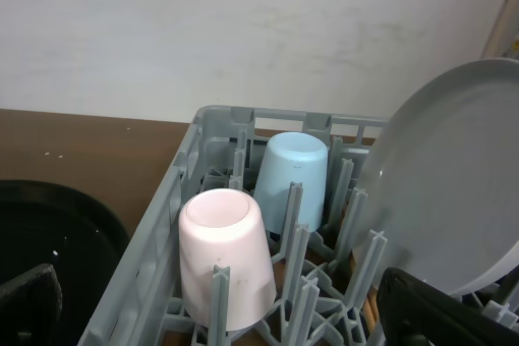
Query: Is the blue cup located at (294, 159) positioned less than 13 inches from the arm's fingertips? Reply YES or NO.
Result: YES.
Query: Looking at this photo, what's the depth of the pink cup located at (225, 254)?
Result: 8.4 inches.
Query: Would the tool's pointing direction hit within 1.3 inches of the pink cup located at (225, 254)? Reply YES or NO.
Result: NO.
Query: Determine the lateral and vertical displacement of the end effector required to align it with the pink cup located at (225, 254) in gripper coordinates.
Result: Right: 0.3 inches, down: 2.8 inches.
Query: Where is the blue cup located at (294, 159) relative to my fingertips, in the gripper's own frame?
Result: Right: 2.9 inches, down: 2.1 inches, forward: 8.2 inches.
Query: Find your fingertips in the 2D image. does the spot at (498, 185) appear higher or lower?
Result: Higher.
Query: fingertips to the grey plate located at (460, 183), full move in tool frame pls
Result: Right: 7.2 inches, down: 1.7 inches, forward: 5.6 inches.
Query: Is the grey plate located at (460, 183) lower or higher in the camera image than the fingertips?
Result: Higher.
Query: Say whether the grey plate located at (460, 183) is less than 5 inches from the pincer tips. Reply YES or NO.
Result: NO.
